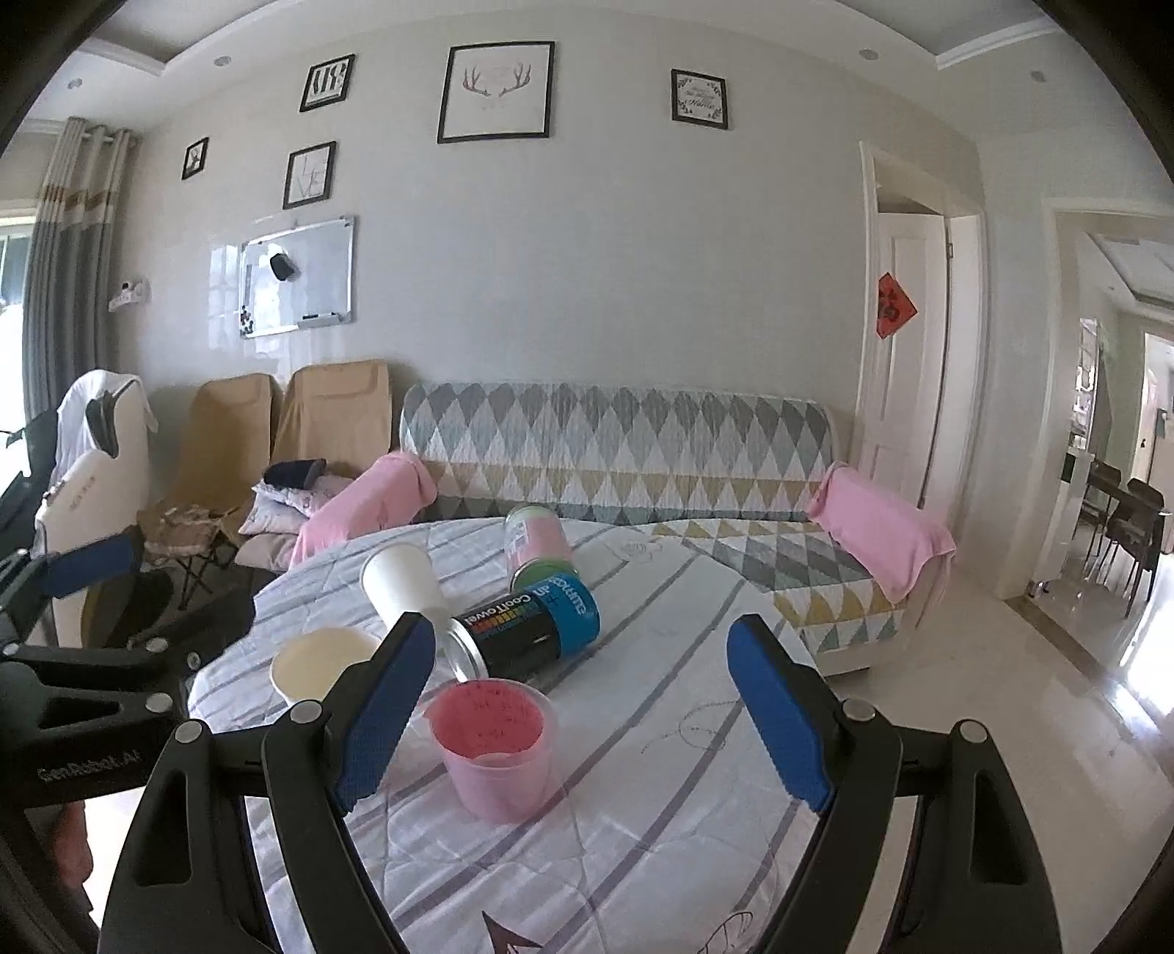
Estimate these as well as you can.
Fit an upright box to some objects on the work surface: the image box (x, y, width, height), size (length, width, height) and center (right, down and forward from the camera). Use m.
- pink plastic cup: [425, 679, 132, 144]; [0.066, 0.062, 0.064]; [-0.048, 0.154, 0.212] m

